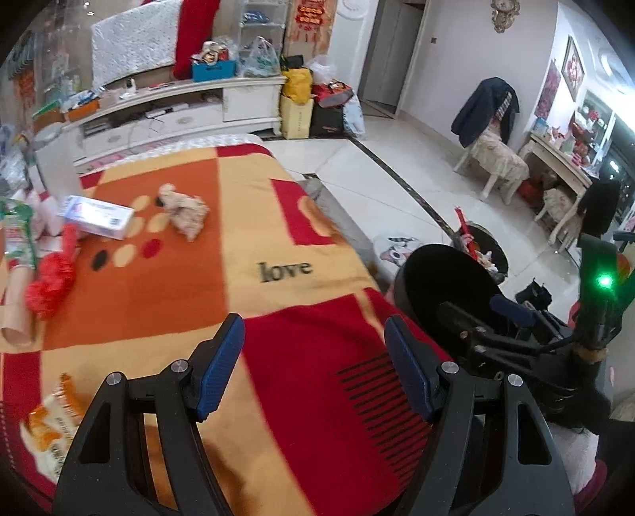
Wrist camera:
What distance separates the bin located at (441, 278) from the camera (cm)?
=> About 39.2 centimeters.
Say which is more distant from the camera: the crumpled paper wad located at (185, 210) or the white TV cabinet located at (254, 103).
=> The white TV cabinet.
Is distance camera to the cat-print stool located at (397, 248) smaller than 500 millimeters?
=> No.
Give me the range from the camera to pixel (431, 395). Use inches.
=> About 2.5 inches.
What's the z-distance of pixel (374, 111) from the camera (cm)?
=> About 279.3 centimeters.
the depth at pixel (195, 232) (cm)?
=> About 26.2 centimeters.
